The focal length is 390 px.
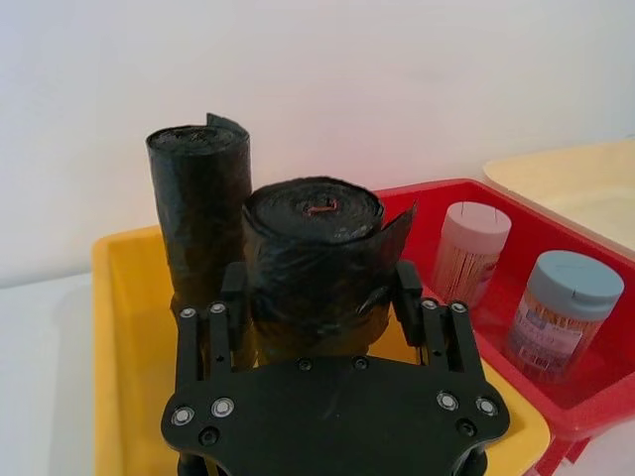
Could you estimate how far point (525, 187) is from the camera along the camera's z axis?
0.481 metres

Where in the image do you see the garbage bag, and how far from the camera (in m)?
(313, 233), 0.135 m

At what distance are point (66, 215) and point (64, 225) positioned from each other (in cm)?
1.0

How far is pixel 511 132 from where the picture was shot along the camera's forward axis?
527mm

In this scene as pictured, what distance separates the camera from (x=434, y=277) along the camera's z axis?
0.343 metres

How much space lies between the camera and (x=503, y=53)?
1.490 ft

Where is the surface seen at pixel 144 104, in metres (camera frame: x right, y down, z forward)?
(-0.142, -0.113, 0.317)

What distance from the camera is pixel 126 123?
31.8 cm

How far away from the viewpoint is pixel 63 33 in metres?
0.273

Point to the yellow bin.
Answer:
(124, 347)

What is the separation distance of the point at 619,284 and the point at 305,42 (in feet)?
1.001

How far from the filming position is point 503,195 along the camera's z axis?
1.250 ft

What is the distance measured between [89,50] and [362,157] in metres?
0.269

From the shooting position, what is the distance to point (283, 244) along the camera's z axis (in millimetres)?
133

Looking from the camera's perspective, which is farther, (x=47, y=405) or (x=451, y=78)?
(x=451, y=78)

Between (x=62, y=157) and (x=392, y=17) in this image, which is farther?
(x=392, y=17)

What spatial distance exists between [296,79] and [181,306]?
0.239 m

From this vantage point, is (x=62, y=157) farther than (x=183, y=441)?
Yes

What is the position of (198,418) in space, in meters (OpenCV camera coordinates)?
(-0.030, 0.044, 0.097)
